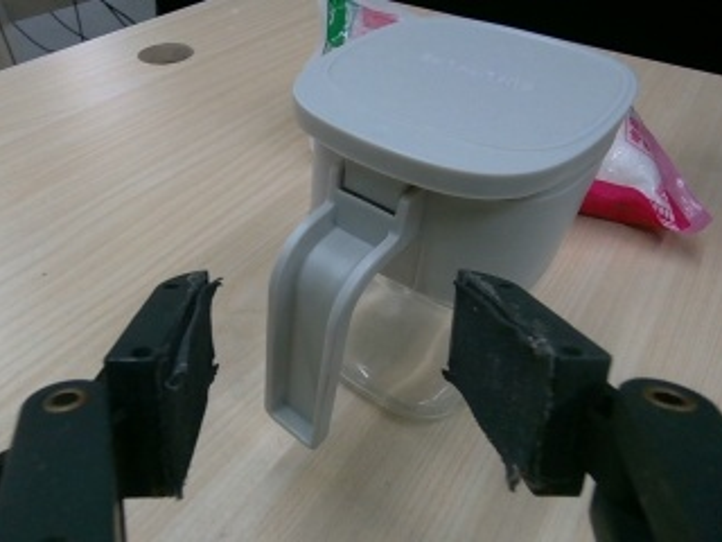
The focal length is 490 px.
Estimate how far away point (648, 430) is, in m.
0.058
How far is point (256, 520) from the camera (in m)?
0.157
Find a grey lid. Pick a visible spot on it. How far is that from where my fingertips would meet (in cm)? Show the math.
Where the fingertips would meet: pixel (335, 303), depth ~ 11.4 cm
Grey lid: pixel (470, 107), depth ~ 11.8 cm
Forward = object depth - fingertip depth = 11.8 - 11.4 = 0.4 cm
Right of the fingertips ~ 3.3 cm
Down from the fingertips ~ -4.7 cm
Straight-line distance = sqrt(forward**2 + right**2 + down**2) = sqrt(0.4**2 + 3.3**2 + (-4.7)**2) = 5.8 cm
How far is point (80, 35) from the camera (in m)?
1.560
